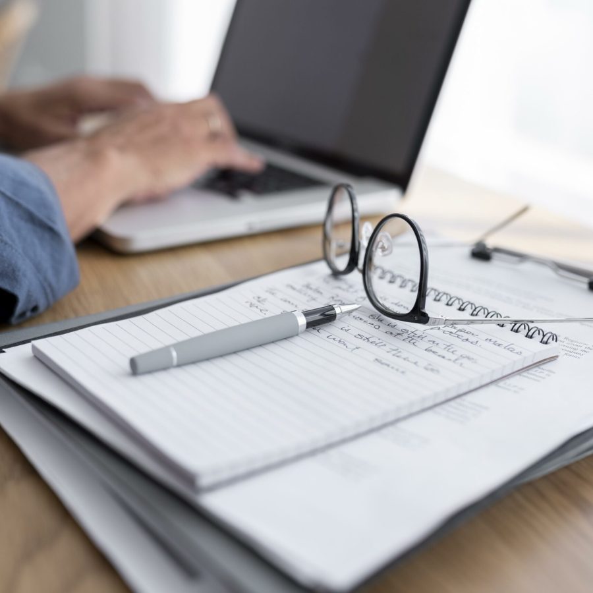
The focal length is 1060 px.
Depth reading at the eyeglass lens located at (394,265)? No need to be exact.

553 mm

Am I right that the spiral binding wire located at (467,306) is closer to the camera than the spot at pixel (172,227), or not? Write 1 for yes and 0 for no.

1

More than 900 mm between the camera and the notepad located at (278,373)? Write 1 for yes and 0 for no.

0

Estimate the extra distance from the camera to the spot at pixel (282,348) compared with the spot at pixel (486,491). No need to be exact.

70 mm

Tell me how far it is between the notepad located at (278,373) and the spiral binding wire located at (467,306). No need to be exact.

114 mm

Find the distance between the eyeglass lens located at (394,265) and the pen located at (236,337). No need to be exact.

139 mm

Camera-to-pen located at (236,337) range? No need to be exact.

442 mm

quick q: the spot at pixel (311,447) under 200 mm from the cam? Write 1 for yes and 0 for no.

0

